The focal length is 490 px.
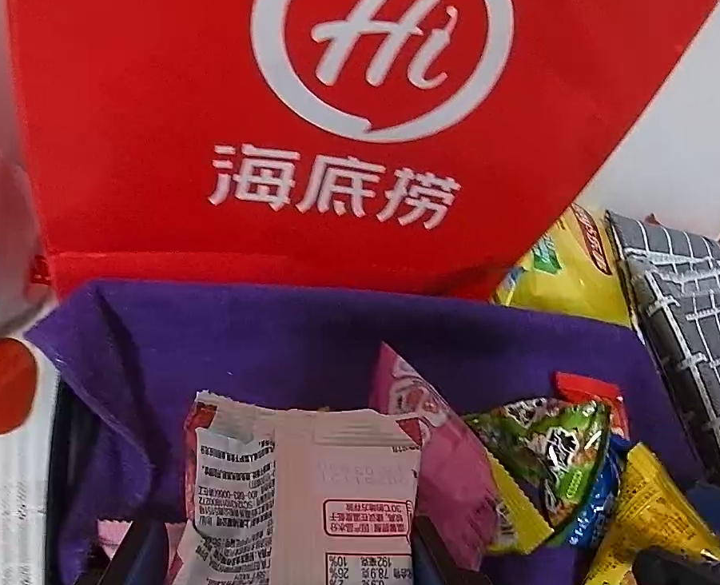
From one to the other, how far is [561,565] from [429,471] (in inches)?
4.89

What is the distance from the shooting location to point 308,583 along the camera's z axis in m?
0.085

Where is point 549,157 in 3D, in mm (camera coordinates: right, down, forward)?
(79, -59, 189)

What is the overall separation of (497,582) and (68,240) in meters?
0.229

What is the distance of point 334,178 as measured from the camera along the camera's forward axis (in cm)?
17.9

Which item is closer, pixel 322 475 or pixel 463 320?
pixel 322 475

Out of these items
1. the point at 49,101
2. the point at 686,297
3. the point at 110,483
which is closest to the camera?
the point at 49,101

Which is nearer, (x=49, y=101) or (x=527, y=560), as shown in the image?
(x=49, y=101)

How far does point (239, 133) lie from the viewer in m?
0.155

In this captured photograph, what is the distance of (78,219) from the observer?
0.160 m

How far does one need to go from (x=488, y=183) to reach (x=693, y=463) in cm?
20.9

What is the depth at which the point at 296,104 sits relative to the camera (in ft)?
0.498

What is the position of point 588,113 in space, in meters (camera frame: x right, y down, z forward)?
(0.092, -0.075, 0.172)

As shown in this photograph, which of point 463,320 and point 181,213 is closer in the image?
point 181,213

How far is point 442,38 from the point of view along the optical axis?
142mm

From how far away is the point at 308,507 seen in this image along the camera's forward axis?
9.7 centimetres

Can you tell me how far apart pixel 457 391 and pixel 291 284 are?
0.323 ft

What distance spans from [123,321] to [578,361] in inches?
9.81

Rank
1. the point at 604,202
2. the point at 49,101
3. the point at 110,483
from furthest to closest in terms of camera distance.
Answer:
the point at 604,202, the point at 110,483, the point at 49,101

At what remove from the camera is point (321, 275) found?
8.51 inches

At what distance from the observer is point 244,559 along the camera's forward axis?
9.0cm

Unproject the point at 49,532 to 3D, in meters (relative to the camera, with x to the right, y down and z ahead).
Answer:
(-0.094, 0.070, 0.114)

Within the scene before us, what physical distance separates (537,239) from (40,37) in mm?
217
